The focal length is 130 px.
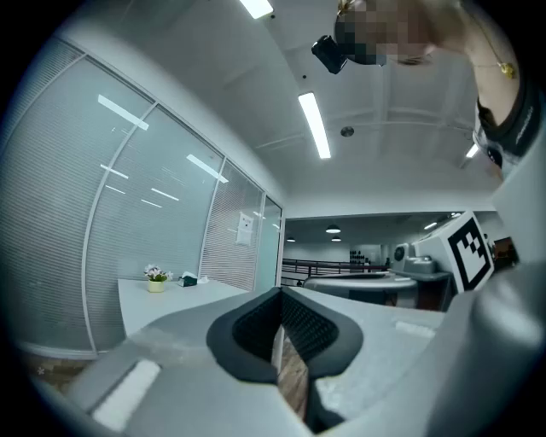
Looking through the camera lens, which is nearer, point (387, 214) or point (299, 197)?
point (387, 214)

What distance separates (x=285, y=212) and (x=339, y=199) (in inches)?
52.78

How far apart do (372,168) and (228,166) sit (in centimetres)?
317.5

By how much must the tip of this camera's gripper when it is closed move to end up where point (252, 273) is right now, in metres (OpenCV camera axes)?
(-0.388, 0.866, 1.985)

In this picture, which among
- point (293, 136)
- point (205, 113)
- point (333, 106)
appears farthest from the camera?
point (293, 136)

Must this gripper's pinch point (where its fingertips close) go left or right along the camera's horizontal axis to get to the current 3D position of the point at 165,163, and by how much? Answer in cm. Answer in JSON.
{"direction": "left", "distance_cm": 102.9}

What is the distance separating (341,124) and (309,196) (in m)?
1.765

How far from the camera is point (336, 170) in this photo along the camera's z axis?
298.1 cm

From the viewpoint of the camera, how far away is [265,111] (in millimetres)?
1868

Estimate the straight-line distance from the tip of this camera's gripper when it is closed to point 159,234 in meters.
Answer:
1.316

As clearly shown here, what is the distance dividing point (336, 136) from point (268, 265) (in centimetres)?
292.5

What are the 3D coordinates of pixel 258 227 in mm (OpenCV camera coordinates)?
(-289, 132, 2270)

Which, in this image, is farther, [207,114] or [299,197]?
[299,197]

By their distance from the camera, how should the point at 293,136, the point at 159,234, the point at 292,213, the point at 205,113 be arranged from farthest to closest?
the point at 292,213, the point at 293,136, the point at 205,113, the point at 159,234

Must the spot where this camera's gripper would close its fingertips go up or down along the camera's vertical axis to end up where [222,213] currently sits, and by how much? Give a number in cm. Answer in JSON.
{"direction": "up", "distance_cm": 13.4}

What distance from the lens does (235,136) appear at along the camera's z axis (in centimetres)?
169.9

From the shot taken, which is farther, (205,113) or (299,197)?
(299,197)

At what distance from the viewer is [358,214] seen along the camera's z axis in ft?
8.142

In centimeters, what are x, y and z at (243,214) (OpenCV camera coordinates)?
(-48.1, -8.3, 192.5)

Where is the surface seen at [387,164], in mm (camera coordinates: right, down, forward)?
(2736, -1359, 2388)

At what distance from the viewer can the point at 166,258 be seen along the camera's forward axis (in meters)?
0.962

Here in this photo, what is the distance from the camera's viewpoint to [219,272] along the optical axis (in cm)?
150.0

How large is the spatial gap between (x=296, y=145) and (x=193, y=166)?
2207 millimetres

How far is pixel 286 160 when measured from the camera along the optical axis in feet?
10.090

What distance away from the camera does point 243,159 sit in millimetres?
1889

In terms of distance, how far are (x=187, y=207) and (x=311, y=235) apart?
441.7 cm

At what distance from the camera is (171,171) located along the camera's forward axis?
0.994 meters
